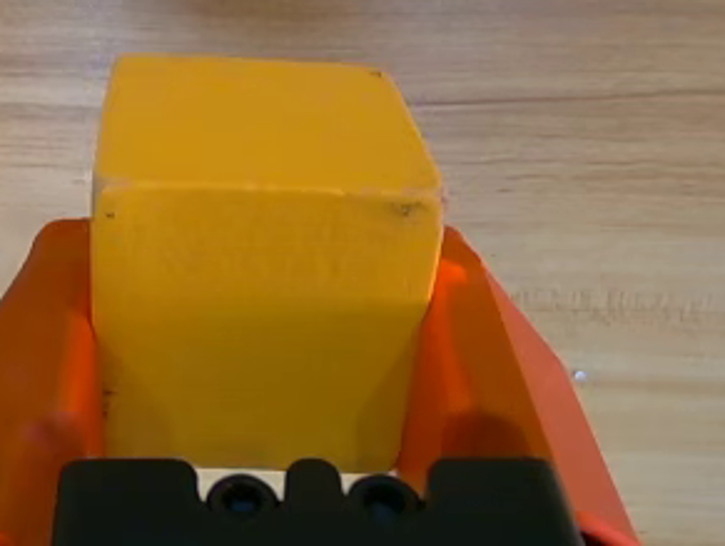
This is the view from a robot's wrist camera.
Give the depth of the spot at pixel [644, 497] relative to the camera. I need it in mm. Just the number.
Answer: 286
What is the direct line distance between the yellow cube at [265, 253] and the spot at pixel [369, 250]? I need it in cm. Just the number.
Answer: 1.2
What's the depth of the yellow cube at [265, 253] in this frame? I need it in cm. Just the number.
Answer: 11.3
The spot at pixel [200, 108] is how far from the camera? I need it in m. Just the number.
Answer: 0.123
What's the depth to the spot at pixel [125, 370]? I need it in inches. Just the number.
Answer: 4.7
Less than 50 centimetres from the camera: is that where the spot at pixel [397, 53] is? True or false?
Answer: true
